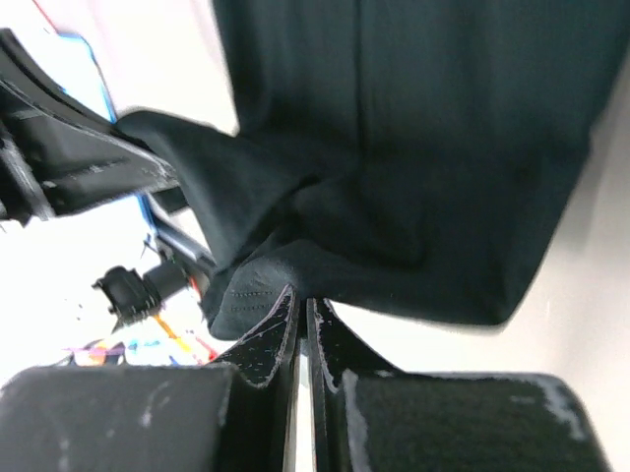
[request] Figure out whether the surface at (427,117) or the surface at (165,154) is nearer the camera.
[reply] the surface at (427,117)
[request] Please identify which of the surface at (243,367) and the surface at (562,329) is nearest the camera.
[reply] the surface at (243,367)
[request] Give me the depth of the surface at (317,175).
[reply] 22.3 centimeters
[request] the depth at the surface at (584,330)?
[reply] 19.0 centimeters
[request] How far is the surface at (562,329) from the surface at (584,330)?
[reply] 1.0 centimeters
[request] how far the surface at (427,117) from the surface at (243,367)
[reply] 15.8 centimeters
